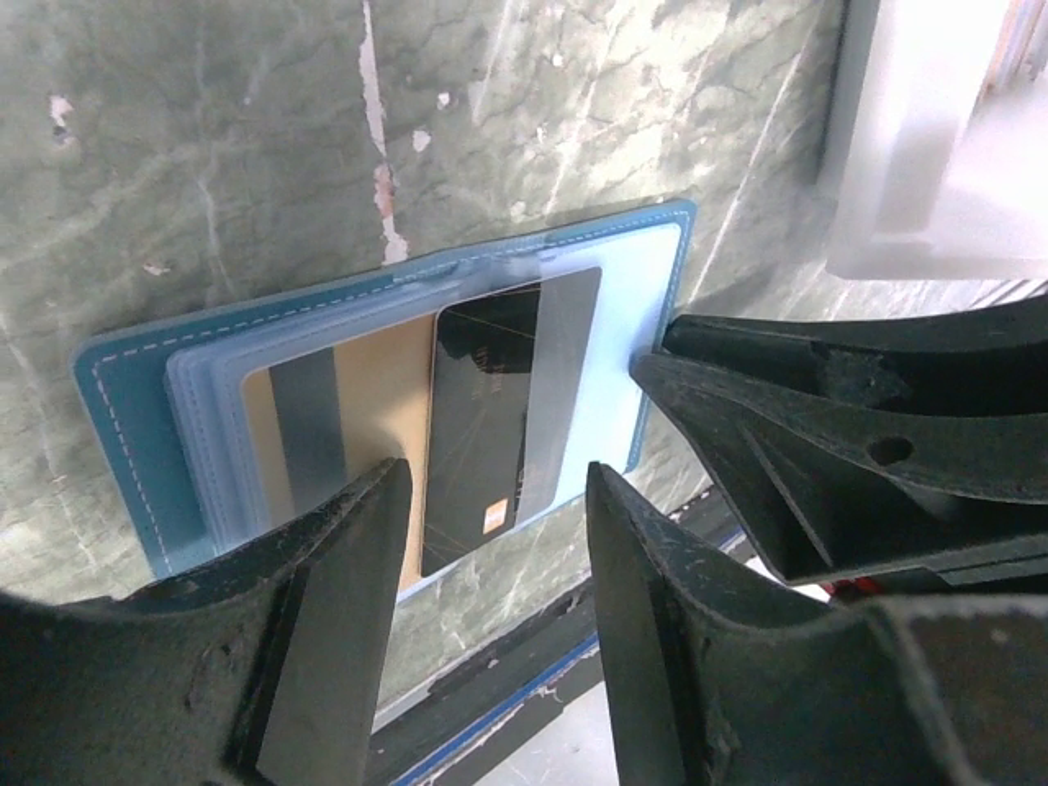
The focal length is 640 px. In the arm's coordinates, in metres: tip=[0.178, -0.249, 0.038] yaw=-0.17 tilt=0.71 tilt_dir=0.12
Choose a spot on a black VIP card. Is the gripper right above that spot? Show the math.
Black VIP card: pixel (485, 441)
Going straight down, the gripper lands at: (467, 424)
Offset right in the picture ~ 0.006 m
Offset up in the picture ~ -0.009 m
Picture right, in the arm's axes = (cos(yaw), sin(yaw)) = (cos(-0.17), sin(-0.17)) = (0.986, -0.169)
Picture up, in the arm's axes = (-sin(yaw), cos(yaw)) = (0.169, 0.986)
Move = offset right * picture right + offset up * picture up = 0.006 * (0.986, -0.169) + (-0.009) * (0.169, 0.986) = (0.004, -0.010) m
New position = tip + move = (0.178, -0.249) + (0.004, -0.010) = (0.182, -0.259) m
Length of the move = sqrt(0.004**2 + (-0.010)**2) = 0.011 m
Lined up (within 0.02 m)? 0.011 < 0.02, so yes
